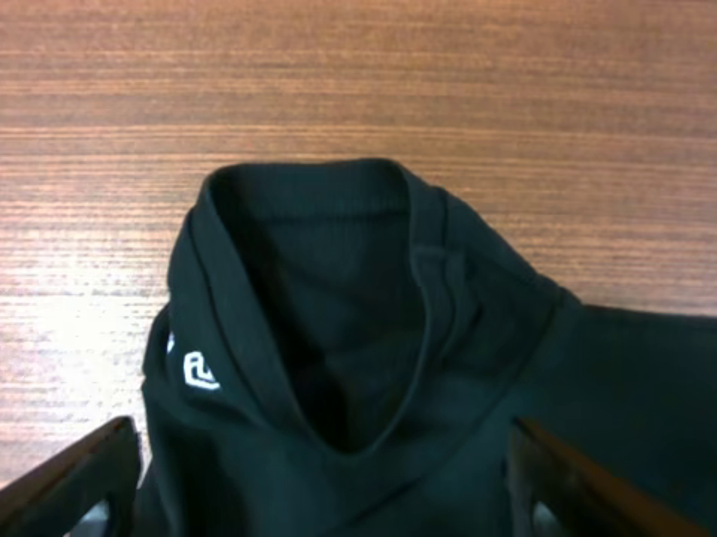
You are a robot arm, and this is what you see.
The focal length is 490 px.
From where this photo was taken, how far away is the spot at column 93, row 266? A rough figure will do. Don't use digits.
one hundred eighty-four millimetres
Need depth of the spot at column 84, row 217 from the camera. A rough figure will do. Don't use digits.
one hundred eighty-seven millimetres
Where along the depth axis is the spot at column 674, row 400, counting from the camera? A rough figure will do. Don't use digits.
one hundred eighty-one millimetres
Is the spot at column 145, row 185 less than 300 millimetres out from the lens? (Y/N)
Y
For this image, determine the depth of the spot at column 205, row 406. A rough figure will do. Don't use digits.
one hundred sixty-six millimetres
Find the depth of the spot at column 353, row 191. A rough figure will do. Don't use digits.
one hundred eighty-four millimetres
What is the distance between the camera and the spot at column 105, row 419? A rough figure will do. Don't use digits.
one hundred seventy-two millimetres
